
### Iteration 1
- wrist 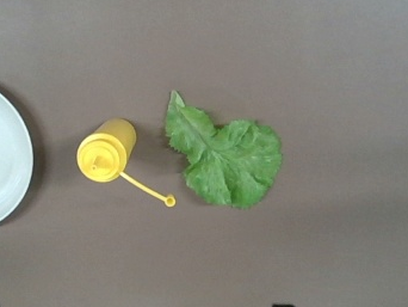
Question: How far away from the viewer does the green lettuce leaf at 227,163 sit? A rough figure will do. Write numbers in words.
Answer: fifty-seven centimetres

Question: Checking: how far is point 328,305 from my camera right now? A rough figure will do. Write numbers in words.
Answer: sixty-four centimetres

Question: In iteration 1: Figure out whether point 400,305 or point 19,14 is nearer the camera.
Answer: point 19,14


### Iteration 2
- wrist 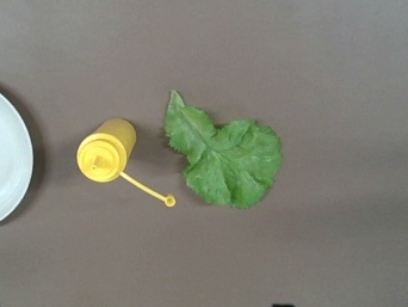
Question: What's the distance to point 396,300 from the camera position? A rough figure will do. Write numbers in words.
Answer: sixty-four centimetres


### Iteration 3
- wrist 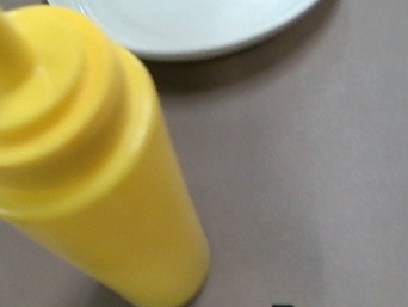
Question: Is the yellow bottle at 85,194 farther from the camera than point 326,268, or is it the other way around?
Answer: point 326,268

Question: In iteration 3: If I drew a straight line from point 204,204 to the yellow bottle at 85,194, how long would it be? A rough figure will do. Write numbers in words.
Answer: fourteen centimetres

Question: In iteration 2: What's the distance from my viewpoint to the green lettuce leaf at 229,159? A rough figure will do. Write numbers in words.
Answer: fifty-seven centimetres

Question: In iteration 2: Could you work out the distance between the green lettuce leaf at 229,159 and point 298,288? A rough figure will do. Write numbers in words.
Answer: twenty-one centimetres

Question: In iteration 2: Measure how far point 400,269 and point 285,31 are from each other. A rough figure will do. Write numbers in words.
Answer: thirty-five centimetres

